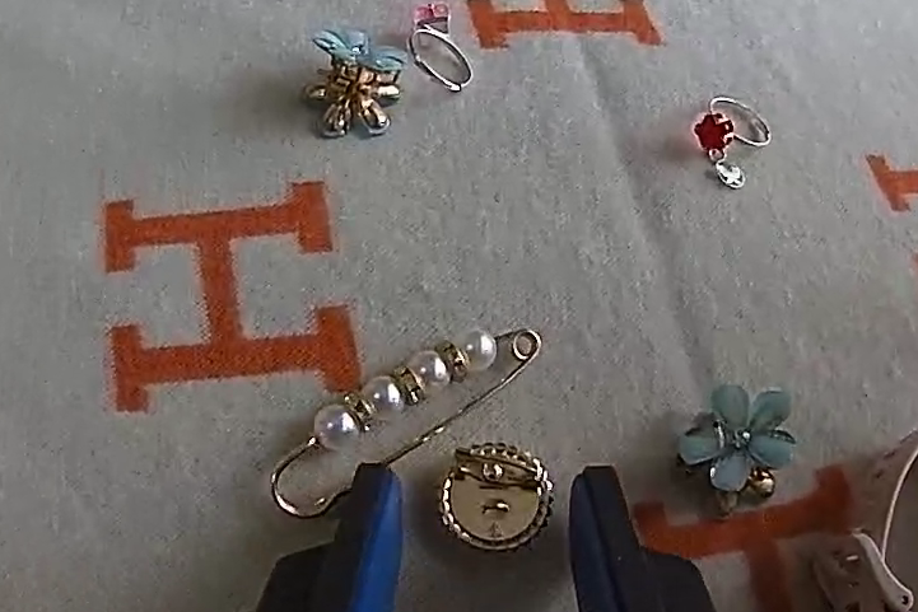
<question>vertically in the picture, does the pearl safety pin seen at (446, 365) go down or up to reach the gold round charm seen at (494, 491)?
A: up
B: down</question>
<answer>B: down</answer>
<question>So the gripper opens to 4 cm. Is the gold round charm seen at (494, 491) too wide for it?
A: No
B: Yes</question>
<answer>A: No</answer>
